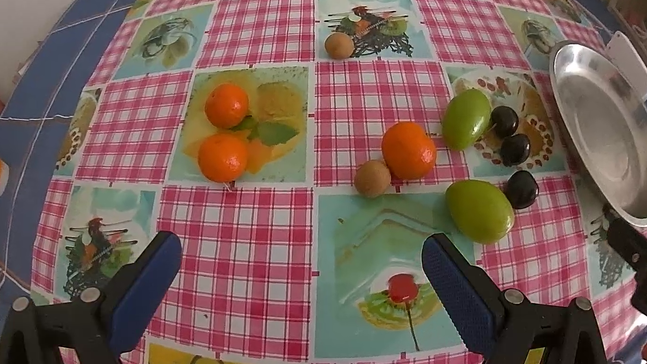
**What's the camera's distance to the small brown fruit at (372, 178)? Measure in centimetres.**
18.2

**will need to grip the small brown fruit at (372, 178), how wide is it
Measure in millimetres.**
24

